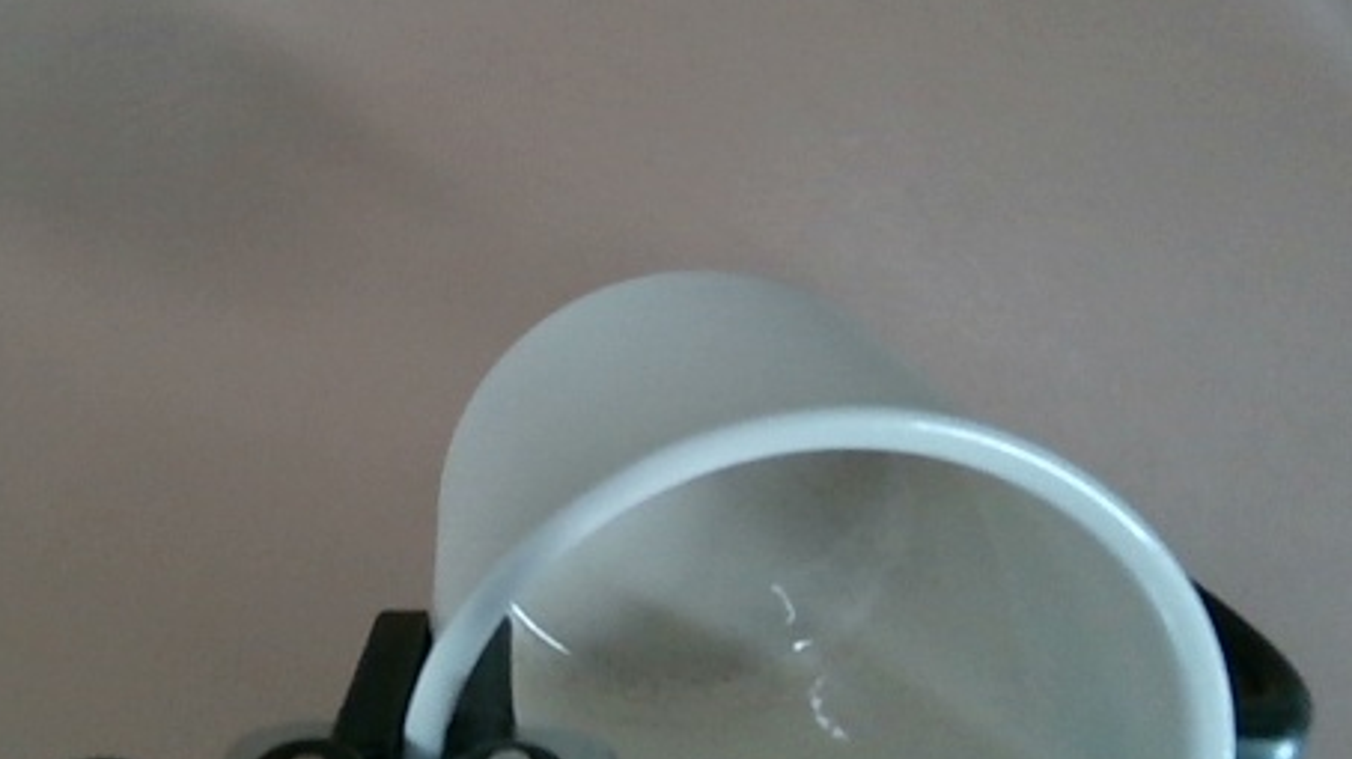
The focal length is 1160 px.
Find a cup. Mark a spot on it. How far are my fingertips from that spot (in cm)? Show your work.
Where the fingertips would meet: at (437, 719), depth ≈ 16.4 cm
Cup: at (754, 561), depth ≈ 21.3 cm
Ahead = object depth − fingertip depth = 21.3 − 16.4 = 4.9 cm
Right of the fingertips ≈ 5.6 cm
Down from the fingertips ≈ -1.1 cm
Straight-line distance = √(ahead² + right² + down²) = √(4.9² + 5.6² + (-1.1)²) = 7.5 cm
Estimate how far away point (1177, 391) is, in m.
0.452
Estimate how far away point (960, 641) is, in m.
0.189
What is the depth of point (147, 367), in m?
0.423
